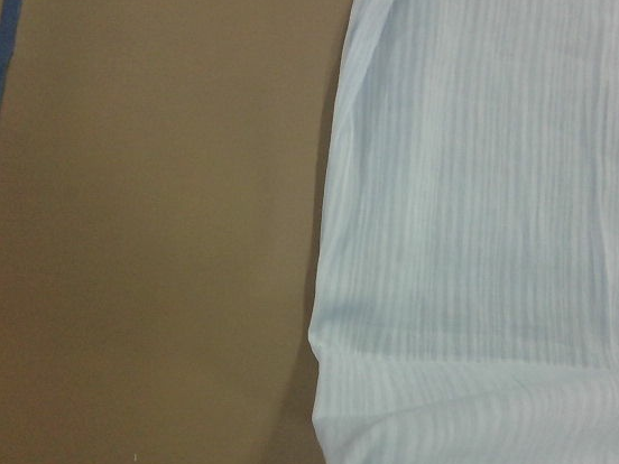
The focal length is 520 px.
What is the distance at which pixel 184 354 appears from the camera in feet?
0.827

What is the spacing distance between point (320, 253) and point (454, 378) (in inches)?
3.43

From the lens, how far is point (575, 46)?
10.98 inches

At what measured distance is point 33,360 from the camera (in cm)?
24.8

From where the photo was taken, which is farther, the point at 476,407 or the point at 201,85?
the point at 201,85

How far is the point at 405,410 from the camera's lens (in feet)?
0.740

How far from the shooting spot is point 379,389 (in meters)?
0.238

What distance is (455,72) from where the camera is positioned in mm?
274

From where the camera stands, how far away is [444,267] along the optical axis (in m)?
0.262

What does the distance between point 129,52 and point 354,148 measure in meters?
0.125

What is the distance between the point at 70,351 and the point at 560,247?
9.79 inches

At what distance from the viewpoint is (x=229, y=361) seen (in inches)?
9.95

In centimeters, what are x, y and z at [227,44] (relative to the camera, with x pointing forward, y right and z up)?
(27.0, -4.2, 9.7)

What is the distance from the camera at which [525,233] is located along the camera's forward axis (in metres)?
0.266

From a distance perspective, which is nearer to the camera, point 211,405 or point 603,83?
point 211,405

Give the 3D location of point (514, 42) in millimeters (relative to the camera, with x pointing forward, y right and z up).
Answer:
(278, 108, 100)

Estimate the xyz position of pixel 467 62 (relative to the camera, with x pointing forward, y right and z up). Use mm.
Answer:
(275, 82, 89)

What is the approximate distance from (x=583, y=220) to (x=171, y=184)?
21.0cm

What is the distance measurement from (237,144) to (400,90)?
0.292ft

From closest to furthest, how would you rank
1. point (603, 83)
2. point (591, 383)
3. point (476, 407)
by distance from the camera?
point (476, 407), point (591, 383), point (603, 83)

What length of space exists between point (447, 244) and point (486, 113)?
2.83 inches

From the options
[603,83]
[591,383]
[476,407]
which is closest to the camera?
[476,407]

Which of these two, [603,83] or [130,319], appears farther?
[603,83]
